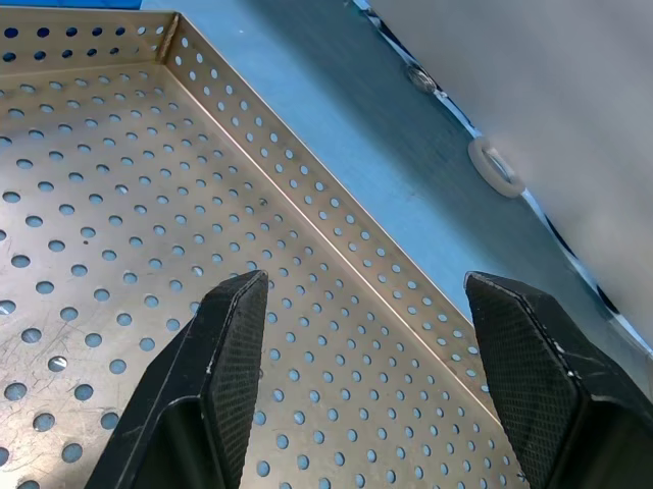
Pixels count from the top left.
Prompt: Checking: how far is the surface at (608, 330) from my camera right now?
Response: 18.1 in

Prompt: Which one is closer up, the surface at (459, 342) or the surface at (462, 469)?
Response: the surface at (462, 469)

Prompt: camera to the surface at (566, 369) distance pls
Response: 2.5 in

Prompt: Out of the surface at (16, 306) and the surface at (213, 176), which one is the farther away?
Response: the surface at (213, 176)

Prompt: What's the depth of the surface at (36, 86) in this frame?
Response: 8.3 in

Prompt: Give an estimate of the distance between the surface at (36, 86) and the surface at (462, 469).
Response: 12.5 in

